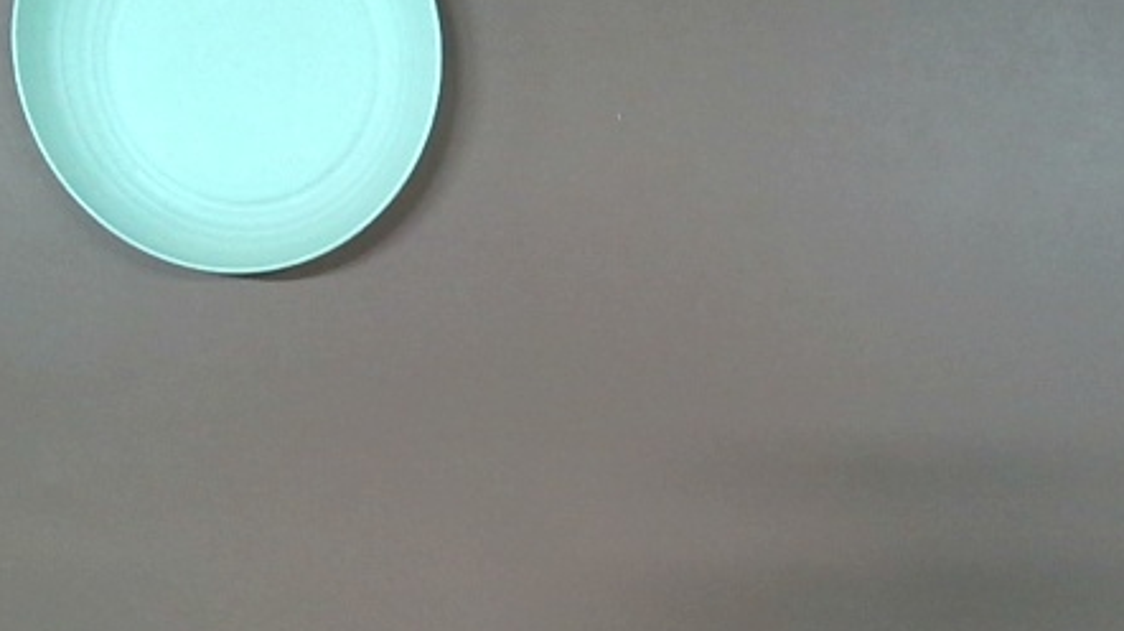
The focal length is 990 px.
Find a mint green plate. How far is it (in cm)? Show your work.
Position in the image: (230, 24)
Edges: (13, 45), (441, 45)
Apparent size = 441 - 13 = 428 px
Real size ~ 22.6 cm
Distance from the camera = focal length * real size / apparent size = 990 * 22.6 / 428 = 52.3 cm
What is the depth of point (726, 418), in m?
0.567
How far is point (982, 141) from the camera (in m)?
0.534
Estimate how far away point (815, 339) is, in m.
0.557
